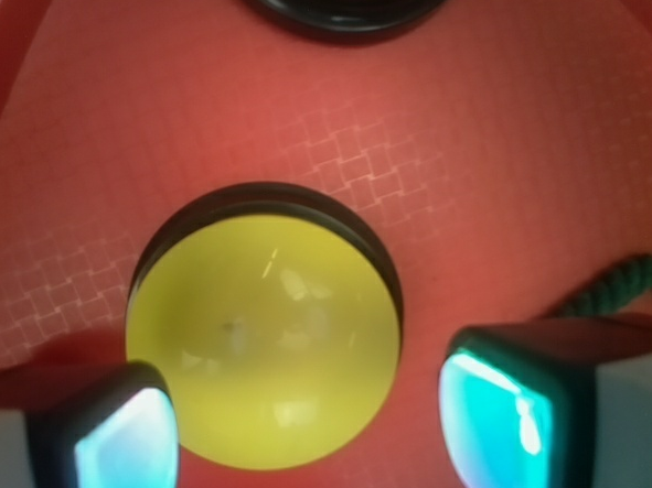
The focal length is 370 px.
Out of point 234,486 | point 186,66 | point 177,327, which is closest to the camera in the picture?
point 177,327

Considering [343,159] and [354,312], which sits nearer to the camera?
[354,312]

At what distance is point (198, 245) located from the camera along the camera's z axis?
3.29 inches

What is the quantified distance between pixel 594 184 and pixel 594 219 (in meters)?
0.013

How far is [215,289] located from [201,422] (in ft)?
0.116

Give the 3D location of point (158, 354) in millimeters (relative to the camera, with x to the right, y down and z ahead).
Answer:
(-40, 26, 84)

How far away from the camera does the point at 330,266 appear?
3.43 inches

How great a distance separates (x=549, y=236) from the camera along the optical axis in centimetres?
13.1

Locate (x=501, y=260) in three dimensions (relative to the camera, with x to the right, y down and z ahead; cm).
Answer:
(6.2, 0.6, 12.9)

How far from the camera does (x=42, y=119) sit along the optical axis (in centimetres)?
10.5

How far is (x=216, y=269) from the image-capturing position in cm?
8.3

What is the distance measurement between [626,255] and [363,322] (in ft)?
0.389

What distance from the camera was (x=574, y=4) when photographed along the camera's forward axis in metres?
0.122

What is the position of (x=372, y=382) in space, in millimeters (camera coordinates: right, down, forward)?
(12, 36, 92)

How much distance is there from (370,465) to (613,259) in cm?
12.3

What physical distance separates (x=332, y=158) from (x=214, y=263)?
0.179ft

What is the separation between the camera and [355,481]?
0.134m

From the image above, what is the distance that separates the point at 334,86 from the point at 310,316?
0.240 ft

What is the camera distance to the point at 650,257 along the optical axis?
0.424 ft

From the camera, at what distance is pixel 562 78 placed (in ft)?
0.407

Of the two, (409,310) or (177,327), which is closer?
(177,327)

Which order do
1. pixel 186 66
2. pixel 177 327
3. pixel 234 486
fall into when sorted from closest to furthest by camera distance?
pixel 177 327 → pixel 186 66 → pixel 234 486

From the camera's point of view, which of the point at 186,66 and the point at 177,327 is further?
the point at 186,66
